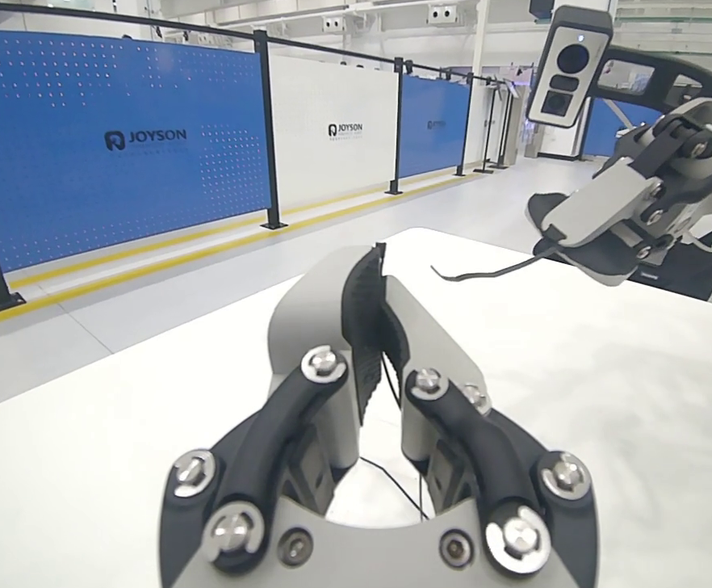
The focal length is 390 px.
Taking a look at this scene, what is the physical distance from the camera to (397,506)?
0.251 meters

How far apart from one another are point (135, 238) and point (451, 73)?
343.0 centimetres

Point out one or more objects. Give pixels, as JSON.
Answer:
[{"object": "zip tie", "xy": [494, 270]}]

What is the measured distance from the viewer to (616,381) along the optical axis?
358 mm

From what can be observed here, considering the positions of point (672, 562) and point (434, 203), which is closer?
point (672, 562)

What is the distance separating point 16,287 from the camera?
165.5 cm

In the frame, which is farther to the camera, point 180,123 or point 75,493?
point 180,123

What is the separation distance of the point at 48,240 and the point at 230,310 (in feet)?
5.514

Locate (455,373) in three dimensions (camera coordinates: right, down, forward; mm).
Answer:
(24, 19, 92)

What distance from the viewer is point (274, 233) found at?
8.259ft

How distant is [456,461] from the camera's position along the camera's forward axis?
0.076m

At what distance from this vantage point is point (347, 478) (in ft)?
0.879

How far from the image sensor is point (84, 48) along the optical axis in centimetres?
151.9

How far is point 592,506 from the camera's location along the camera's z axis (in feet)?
0.212

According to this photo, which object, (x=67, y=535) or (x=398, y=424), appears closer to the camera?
(x=67, y=535)

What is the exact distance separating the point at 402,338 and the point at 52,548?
0.264m

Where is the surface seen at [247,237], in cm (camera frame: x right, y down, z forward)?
(-67.5, -35.1, 241.4)

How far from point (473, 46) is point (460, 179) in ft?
6.976
